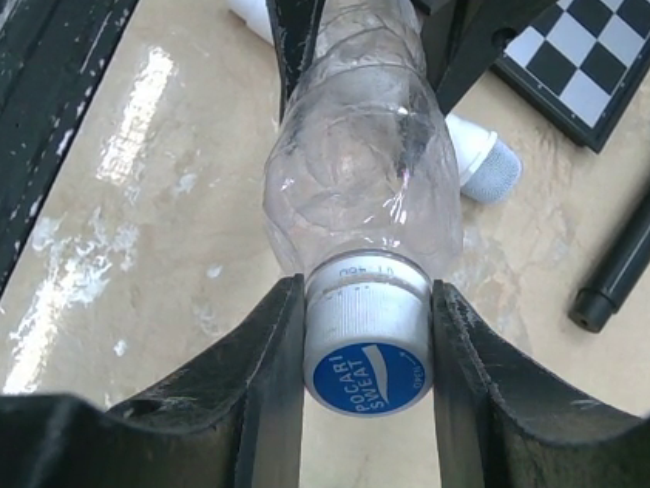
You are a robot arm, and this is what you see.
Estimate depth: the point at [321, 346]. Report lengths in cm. 11.1 cm
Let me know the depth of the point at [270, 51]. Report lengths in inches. 16.8 in
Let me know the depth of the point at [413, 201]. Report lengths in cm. 16.3 cm
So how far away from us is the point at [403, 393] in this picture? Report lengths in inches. 5.3 in
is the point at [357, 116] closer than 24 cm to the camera Yes
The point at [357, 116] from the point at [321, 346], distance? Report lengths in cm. 8.2 cm
